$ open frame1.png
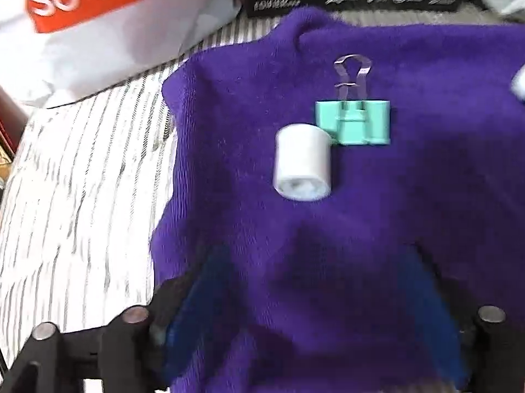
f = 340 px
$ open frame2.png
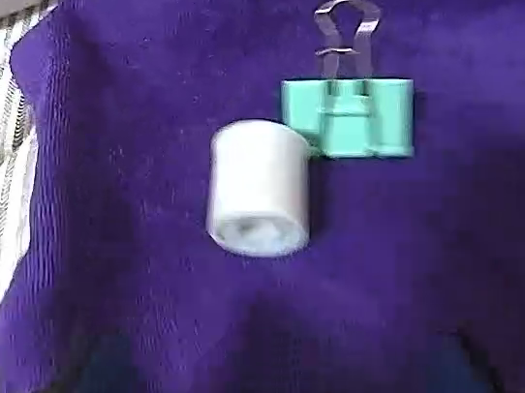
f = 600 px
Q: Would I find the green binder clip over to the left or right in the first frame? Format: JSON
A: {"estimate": "right"}
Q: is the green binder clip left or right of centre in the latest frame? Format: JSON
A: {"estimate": "right"}
